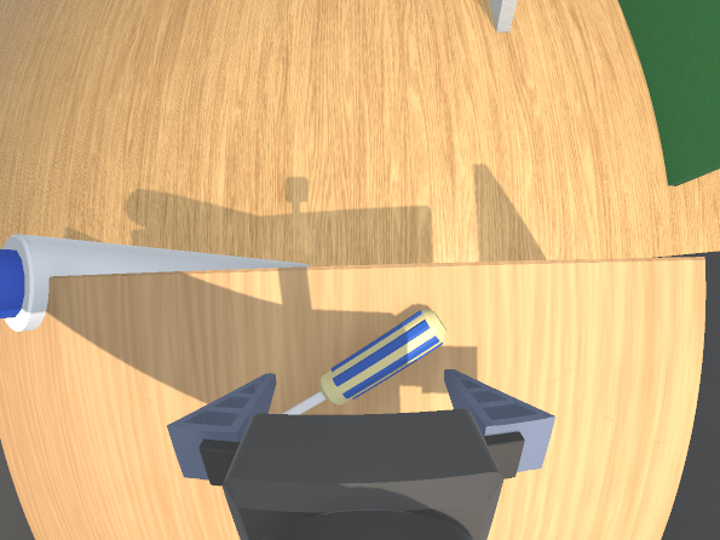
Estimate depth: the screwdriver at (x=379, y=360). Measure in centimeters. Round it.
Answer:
Its depth is about 17cm.
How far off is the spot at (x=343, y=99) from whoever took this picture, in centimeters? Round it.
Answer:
Somewhere near 101cm.
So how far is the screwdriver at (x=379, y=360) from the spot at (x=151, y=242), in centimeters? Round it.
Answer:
approx 122cm
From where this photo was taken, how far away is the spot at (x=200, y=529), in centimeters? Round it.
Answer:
About 21cm from the camera.
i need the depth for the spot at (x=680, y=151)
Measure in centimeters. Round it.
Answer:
Depth: 72cm.
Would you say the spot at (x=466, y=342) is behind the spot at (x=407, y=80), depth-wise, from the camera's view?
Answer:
no
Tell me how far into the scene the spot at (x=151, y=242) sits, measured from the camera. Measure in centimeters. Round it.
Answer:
I'd say 114cm.
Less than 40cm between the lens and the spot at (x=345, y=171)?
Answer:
no
